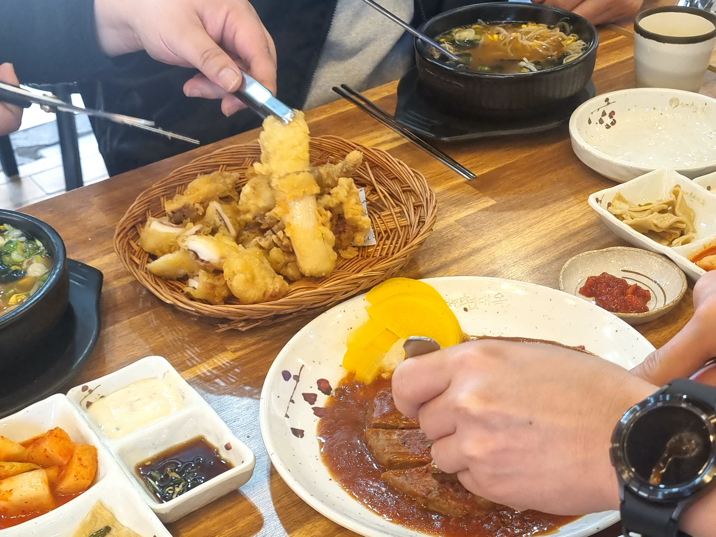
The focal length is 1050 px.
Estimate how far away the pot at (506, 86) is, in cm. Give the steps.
Edge pixels: (415, 60), (595, 60)
Real size ≈ 16.9 cm
Apparent size = 595 - 415 = 180 px
Distance = focal length * real size / apparent size = 1050 * 16.9 / 180 = 98.6 cm
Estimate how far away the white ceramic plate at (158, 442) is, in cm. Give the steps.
Edge pixels: (117, 370), (215, 499)
Real size ≈ 9.9 cm
Apparent size = sqrt((215 - 117)^2 + (499 - 370)^2) = 162 px
Distance = focal length * real size / apparent size = 1050 * 9.9 / 162 = 64.2 cm
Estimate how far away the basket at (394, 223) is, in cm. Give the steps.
Edge pixels: (127, 270), (429, 185)
Real size ≈ 23.6 cm
Apparent size = sqrt((429 - 127)^2 + (270 - 185)^2) = 314 px
Distance = focal length * real size / apparent size = 1050 * 23.6 / 314 = 78.9 cm
